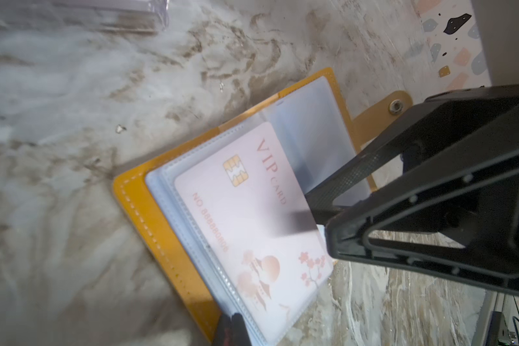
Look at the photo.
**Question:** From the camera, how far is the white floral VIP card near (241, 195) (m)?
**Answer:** 0.099 metres

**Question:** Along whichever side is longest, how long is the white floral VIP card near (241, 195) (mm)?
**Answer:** 86 millimetres

